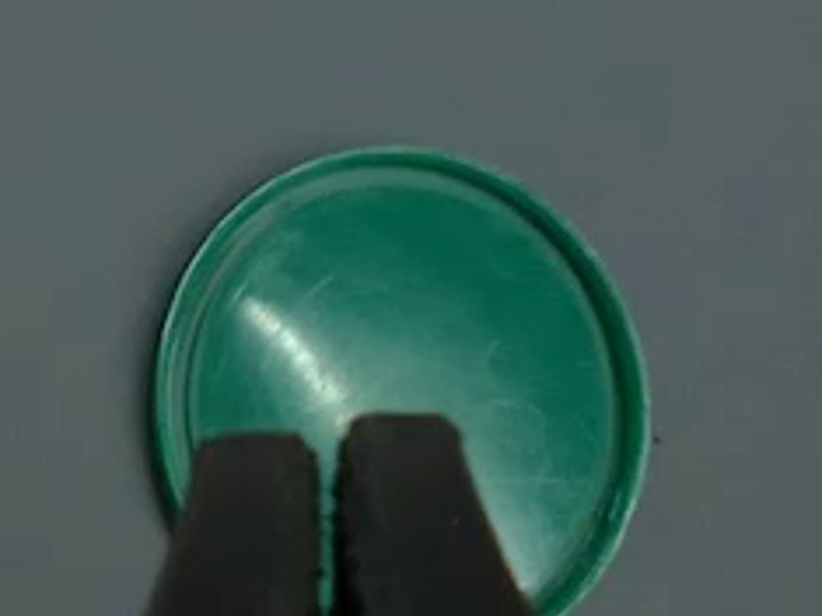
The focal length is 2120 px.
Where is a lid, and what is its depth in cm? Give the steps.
Pixel: (431, 281)
Opposite edges: (172, 296), (649, 435)
Apparent span = sqrt((649 - 172)**2 + (435 - 296)**2) = 497 px
Real span ~ 8.7 cm
Depth = focal length * real span / apparent span = 2120 * 8.7 / 497 = 37.1 cm
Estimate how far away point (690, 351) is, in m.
0.378
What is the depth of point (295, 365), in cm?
35.9
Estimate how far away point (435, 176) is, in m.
0.373
